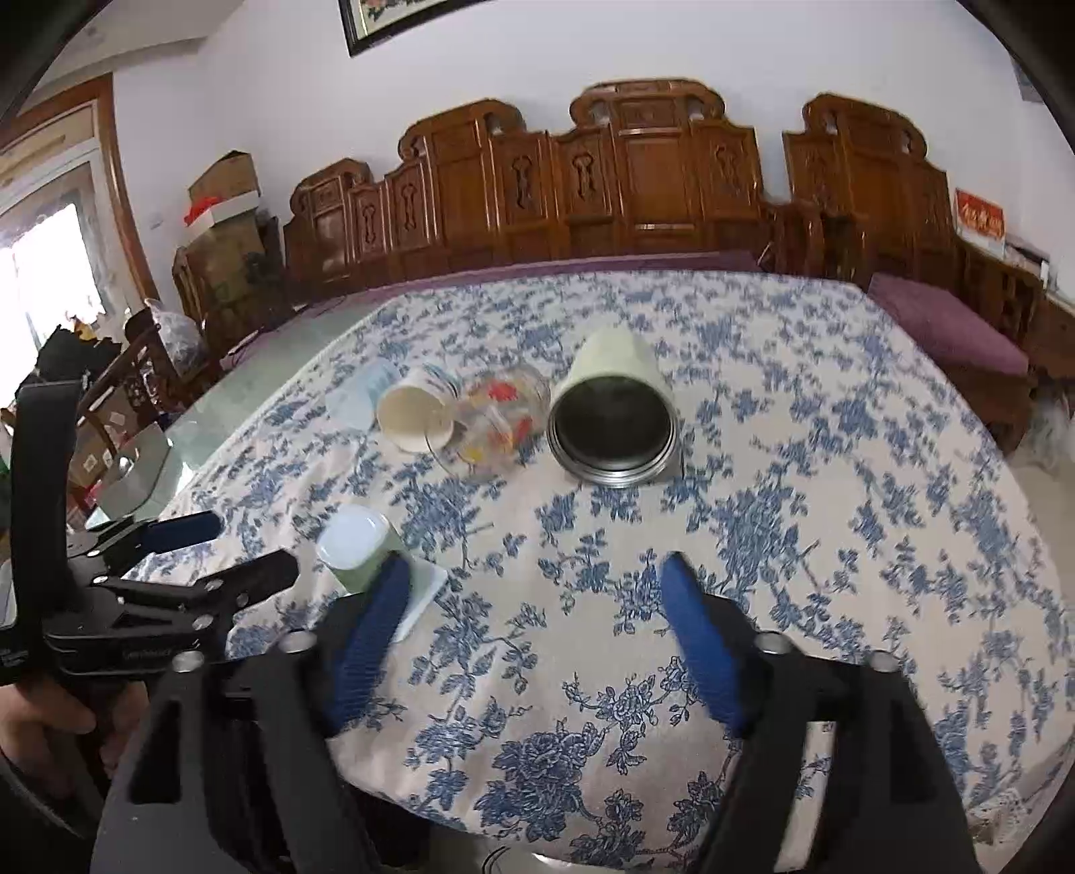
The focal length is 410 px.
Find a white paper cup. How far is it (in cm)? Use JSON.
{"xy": [416, 408], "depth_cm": 35.6}
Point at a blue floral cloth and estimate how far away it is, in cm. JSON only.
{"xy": [841, 496], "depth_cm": 24.4}
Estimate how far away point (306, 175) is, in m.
1.442
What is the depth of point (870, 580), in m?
0.188
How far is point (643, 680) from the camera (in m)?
0.186
